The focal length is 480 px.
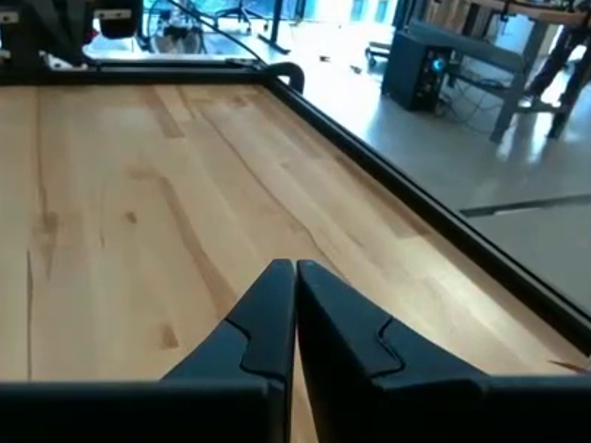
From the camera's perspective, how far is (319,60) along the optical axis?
4.476m

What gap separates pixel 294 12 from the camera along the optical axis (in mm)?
4850

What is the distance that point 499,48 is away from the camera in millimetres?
3211

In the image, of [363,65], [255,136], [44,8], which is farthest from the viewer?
[363,65]

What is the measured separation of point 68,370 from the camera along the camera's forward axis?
26.9cm

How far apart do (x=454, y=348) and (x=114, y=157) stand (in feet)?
1.234

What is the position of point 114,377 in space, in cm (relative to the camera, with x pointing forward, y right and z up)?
(27.1, -10.5, -9.0)

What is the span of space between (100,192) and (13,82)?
12.87 inches

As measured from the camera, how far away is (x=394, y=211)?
19.49 inches

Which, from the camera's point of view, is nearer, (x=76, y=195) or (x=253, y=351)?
(x=253, y=351)

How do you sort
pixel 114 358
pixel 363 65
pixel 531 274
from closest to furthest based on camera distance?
pixel 114 358 → pixel 531 274 → pixel 363 65

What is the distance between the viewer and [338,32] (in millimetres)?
4854

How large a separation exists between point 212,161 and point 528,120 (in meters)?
3.824

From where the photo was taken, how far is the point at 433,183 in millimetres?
2568

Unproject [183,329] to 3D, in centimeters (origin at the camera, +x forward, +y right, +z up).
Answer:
(31.2, -7.4, -7.1)

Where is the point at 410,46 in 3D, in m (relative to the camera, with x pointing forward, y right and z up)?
(3.455, 0.822, 1.268)

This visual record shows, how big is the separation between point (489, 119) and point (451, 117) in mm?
256

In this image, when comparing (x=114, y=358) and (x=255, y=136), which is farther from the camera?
(x=255, y=136)

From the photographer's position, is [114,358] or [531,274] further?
[531,274]

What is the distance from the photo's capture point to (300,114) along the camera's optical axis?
69.2cm

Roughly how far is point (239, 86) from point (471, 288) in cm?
51.4

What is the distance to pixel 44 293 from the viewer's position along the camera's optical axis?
1.035 feet

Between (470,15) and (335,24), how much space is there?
1681mm
